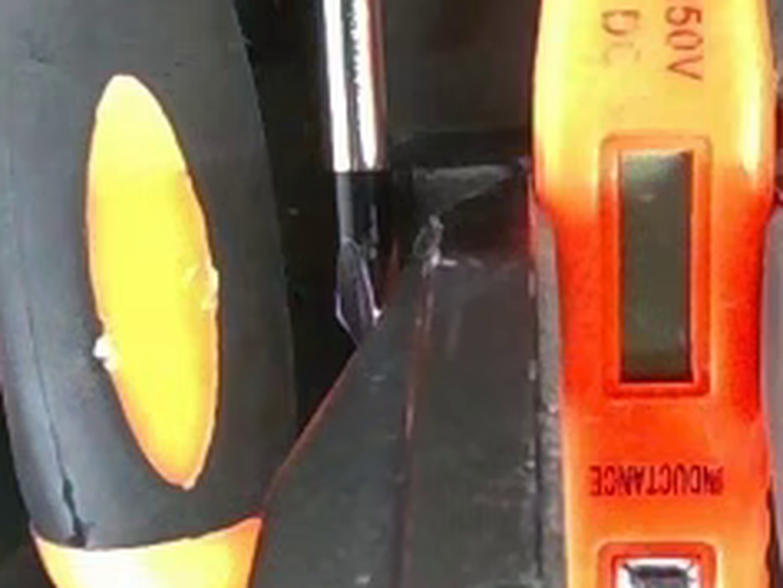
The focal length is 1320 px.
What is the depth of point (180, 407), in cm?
9.4
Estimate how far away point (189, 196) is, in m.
0.094
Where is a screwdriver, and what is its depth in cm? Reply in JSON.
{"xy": [100, 216], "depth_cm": 9.2}
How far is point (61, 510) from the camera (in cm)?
9.4
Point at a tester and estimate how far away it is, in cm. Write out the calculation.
Pixel: (645, 186)
Opposite edges: (536, 102), (774, 102)
Size in the image = 774 − 536 = 238 px
Actual size ≈ 1.6 cm
Distance = focal length × actual size / size in the image = 1320 × 1.6 / 238 = 8.9 cm
